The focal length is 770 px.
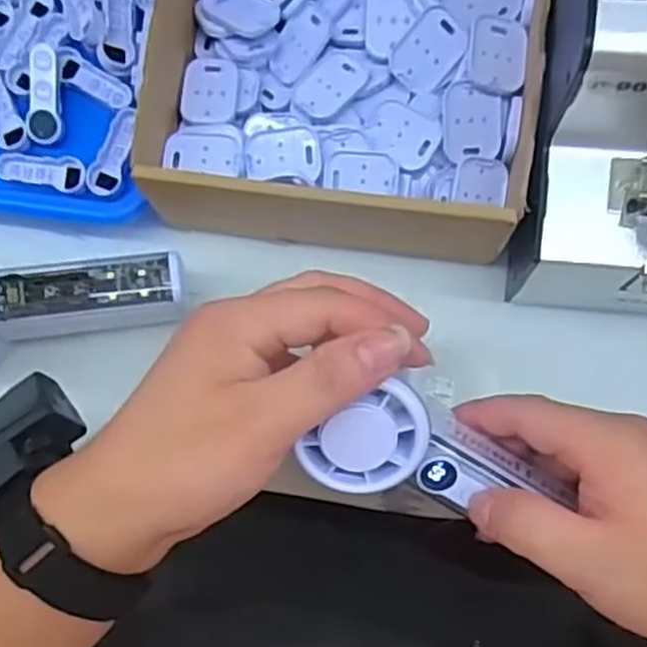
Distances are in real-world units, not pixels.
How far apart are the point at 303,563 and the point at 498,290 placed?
0.23m

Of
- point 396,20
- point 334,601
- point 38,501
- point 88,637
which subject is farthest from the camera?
point 334,601

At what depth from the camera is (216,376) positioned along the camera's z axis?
0.29 meters

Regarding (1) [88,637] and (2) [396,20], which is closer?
(1) [88,637]

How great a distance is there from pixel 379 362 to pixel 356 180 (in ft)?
0.51

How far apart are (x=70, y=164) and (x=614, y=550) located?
347mm

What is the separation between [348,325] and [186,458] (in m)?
0.08

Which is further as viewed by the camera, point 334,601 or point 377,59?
point 334,601

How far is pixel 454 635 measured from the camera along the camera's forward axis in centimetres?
49.8

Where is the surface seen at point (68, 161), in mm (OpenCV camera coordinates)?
(-143, -87, 447)

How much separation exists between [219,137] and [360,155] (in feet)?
0.24

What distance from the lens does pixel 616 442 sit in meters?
0.30

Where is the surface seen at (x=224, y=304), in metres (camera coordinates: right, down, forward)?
(-0.039, -0.005, 0.303)

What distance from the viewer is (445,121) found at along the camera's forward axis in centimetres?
41.1

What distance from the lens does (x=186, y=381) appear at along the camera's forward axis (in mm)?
291

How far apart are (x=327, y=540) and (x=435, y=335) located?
180 mm

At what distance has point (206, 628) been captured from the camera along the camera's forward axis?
1.564 feet

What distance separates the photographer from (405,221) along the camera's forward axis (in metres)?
0.42

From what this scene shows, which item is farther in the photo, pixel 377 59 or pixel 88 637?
pixel 377 59

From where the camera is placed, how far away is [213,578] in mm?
486

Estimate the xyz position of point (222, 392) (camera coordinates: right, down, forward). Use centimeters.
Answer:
(-3.8, 2.7, 28.7)

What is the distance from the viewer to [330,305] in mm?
301

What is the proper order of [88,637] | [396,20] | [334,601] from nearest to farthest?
1. [88,637]
2. [396,20]
3. [334,601]
